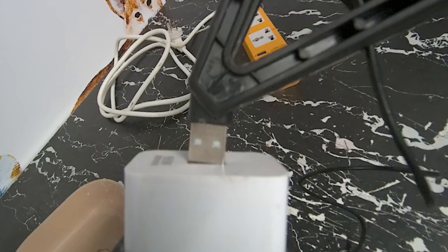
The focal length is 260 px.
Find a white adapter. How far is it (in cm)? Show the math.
Position in the image: (206, 214)
Endpoints: (124, 244), (285, 244)
Apparent span = 285 − 124 = 161 px
Real span ≈ 4.7 cm
Depth = focal length × real span / apparent span = 260 × 4.7 / 161 = 7.6 cm
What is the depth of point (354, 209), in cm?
24.2
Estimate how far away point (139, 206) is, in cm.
7.1
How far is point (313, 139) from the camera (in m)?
0.297
